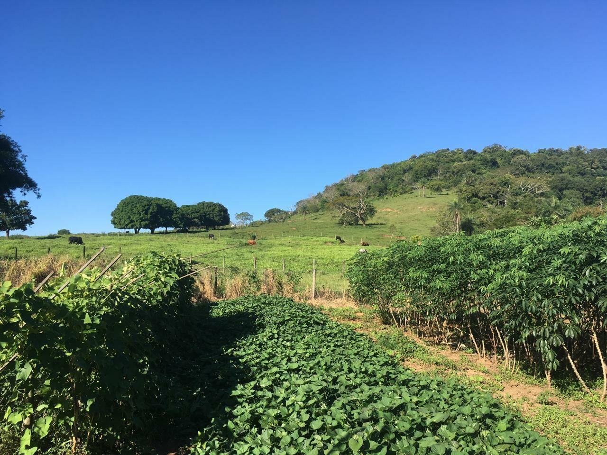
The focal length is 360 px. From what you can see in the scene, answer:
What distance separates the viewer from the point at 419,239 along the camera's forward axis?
36.1 feet

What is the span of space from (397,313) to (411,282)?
2431 millimetres

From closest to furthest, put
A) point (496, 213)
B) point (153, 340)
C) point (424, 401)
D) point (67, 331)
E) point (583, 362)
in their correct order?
point (67, 331) → point (424, 401) → point (153, 340) → point (583, 362) → point (496, 213)

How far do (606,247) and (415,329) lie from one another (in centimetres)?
597

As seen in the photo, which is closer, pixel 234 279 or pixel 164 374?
pixel 164 374

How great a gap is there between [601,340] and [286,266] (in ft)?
70.1

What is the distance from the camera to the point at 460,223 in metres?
48.5

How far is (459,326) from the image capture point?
8844 millimetres

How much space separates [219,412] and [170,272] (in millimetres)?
3321

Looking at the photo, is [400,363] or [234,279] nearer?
[400,363]

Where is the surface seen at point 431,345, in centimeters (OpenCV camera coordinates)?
(316, 292, 899)

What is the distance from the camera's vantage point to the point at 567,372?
646 centimetres

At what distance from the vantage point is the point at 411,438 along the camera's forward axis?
3385 millimetres

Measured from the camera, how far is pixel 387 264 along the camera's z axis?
1039 cm

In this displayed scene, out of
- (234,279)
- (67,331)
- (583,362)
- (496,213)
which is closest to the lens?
(67,331)

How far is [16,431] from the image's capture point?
11.6 feet

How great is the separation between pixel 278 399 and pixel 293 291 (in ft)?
37.7

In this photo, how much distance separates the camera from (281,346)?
22.2 feet

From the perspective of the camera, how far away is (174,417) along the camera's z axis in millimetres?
4461

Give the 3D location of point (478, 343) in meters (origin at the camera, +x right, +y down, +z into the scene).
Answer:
(4.17, 2.77, 8.66)

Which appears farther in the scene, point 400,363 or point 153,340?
point 400,363

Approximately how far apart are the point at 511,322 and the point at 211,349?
5492mm

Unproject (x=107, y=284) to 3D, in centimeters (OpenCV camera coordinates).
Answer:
(-215, 62, 401)
